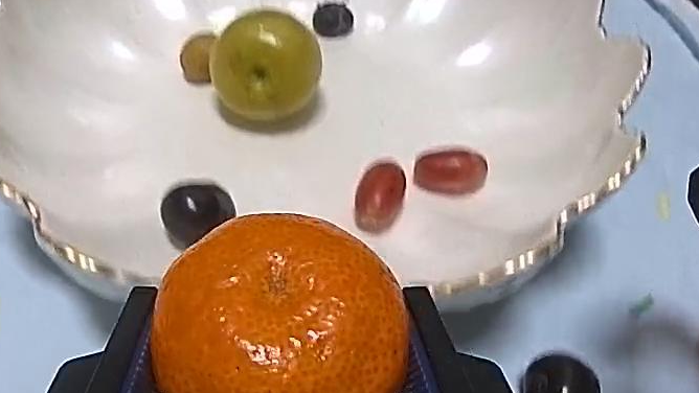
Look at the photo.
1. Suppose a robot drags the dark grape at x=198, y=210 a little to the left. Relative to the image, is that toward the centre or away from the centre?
Away from the centre
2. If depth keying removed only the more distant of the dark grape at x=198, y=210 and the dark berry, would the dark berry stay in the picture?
No
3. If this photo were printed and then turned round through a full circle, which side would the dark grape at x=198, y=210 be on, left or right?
Left
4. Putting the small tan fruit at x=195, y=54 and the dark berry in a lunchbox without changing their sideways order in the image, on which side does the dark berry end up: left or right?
Right
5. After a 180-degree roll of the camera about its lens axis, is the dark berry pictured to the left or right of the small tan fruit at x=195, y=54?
Left
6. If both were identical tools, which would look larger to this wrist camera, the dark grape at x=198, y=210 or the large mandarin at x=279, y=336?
The large mandarin
